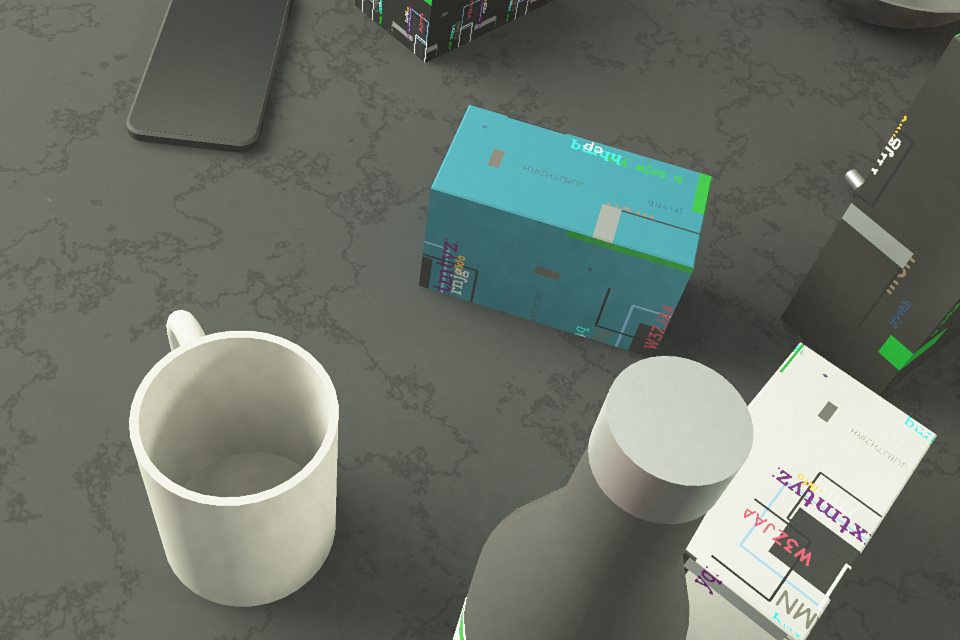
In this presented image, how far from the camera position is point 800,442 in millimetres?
386

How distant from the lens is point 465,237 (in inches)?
18.36

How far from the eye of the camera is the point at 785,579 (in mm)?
351

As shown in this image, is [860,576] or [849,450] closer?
[849,450]

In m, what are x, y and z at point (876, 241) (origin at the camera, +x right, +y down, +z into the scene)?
(0.180, -0.036, 0.450)

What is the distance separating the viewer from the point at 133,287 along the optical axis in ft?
1.580

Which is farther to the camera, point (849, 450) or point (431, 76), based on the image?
point (431, 76)

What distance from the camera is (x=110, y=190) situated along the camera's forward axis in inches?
20.34

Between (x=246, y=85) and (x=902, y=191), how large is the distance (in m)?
0.354

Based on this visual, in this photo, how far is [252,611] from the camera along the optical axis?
395mm

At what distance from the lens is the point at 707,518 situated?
0.361m

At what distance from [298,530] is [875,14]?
52.4 cm

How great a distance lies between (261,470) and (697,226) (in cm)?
22.4

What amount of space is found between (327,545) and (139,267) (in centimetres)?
18.0

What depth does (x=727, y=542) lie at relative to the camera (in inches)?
14.03

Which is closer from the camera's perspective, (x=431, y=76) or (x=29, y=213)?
(x=29, y=213)

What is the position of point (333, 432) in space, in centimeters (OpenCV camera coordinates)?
(-5.1, 3.9, 34.5)

